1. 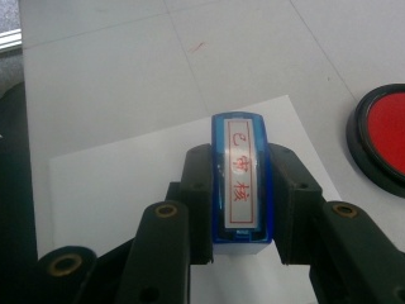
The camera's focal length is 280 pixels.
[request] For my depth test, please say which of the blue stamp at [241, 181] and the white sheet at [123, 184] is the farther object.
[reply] The white sheet.
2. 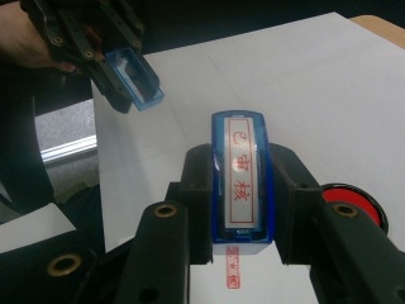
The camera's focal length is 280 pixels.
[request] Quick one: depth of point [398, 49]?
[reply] 0.433 metres.
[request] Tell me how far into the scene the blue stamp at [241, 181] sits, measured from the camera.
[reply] 0.090 metres.
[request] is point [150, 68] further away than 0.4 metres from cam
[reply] No.
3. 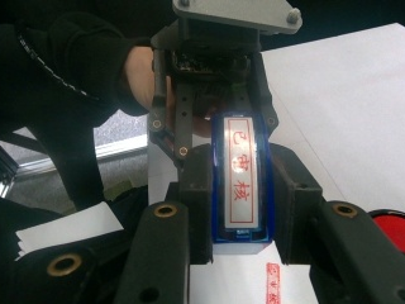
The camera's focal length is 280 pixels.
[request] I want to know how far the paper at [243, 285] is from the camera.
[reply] 0.230 metres.
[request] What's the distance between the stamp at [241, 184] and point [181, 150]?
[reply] 0.071 metres.
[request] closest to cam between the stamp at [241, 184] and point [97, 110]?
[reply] The stamp at [241, 184].
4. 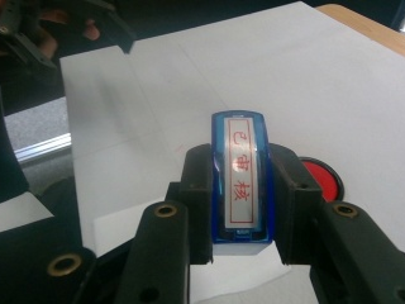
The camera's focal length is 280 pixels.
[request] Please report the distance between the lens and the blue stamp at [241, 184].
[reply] 0.090 metres.
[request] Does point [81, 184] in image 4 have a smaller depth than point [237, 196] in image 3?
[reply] No.
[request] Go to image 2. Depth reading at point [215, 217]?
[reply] 0.088 metres.
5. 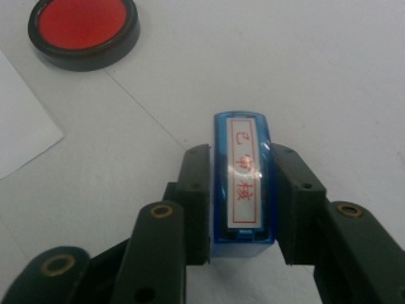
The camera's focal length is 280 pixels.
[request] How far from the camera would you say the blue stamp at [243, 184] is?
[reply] 0.089 metres.
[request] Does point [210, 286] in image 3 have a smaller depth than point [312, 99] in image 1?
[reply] No.
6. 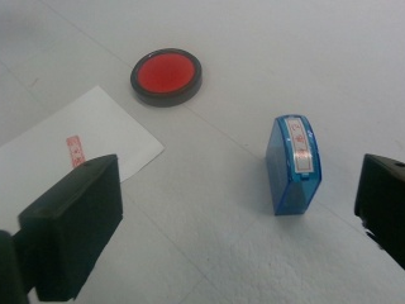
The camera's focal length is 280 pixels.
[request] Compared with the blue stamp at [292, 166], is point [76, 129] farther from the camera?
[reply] Yes.
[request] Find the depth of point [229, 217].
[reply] 0.197 metres.
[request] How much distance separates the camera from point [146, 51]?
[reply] 0.307 metres.
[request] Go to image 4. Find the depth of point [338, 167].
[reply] 0.284 metres.
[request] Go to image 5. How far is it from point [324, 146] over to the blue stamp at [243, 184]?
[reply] 0.087 metres.
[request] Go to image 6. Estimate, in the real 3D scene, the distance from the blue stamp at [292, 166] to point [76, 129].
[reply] 0.198 metres.
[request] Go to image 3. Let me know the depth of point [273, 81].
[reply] 0.435 metres.
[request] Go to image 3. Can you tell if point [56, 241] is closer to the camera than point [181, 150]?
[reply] No.
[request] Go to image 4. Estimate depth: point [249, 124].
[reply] 0.101 metres.
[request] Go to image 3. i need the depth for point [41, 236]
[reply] 0.286 metres.
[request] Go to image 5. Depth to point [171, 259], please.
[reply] 0.055 metres.
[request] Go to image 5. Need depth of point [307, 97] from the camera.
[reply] 0.168 metres.
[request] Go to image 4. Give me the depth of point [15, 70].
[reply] 0.351 metres.
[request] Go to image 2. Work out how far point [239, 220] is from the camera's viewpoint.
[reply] 0.088 metres.
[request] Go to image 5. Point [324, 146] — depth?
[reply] 0.154 metres.
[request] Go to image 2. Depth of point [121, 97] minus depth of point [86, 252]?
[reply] 0.145 metres.
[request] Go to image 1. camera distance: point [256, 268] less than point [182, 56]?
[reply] Yes.
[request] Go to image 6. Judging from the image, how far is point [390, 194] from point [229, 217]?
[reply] 0.128 metres.
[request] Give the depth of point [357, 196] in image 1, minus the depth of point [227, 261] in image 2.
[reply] -0.088 metres.
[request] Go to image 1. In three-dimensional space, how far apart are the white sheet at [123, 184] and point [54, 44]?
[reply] 0.120 metres.
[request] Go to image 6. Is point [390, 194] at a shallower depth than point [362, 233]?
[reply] Yes.
